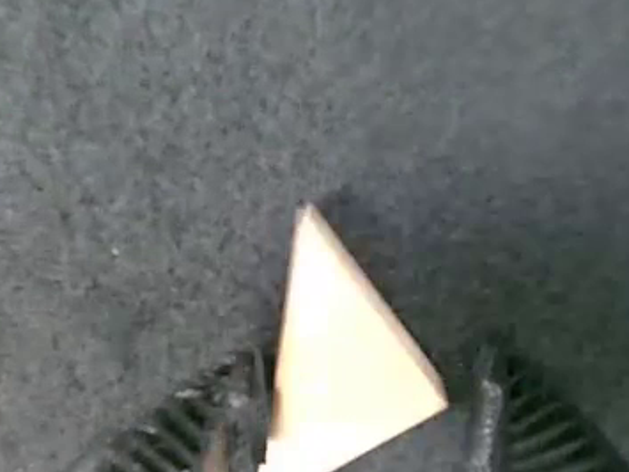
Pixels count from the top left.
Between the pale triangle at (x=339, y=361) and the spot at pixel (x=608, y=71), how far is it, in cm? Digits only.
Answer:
5.1
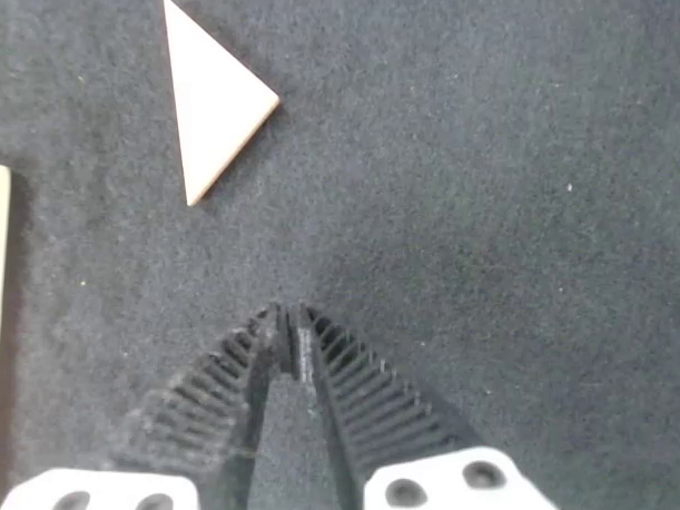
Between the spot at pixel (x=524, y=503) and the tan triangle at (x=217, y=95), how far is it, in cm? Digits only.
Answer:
10.3
